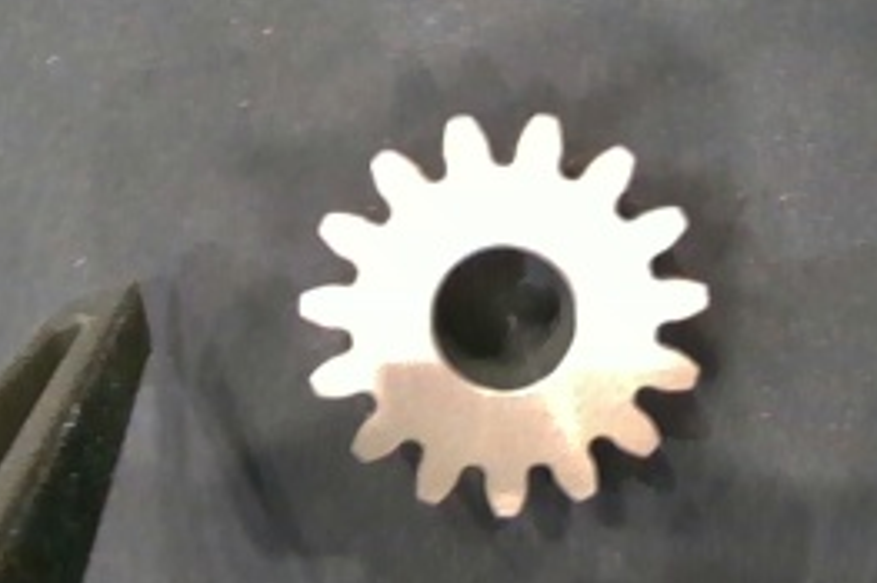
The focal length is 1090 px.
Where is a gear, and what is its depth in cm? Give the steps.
Pixel: (501, 418)
Endpoints: (312, 322), (701, 308)
Size in pixels = √((701 - 312)² + (322 - 308)²) = 389 px
Actual size ≈ 4.0 cm
Depth = focal length · actual size / size in pixels = 1090 · 4.0 / 389 = 11.2 cm
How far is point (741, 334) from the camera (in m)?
0.14
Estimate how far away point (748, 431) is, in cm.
14.2
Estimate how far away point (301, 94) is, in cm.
13.3
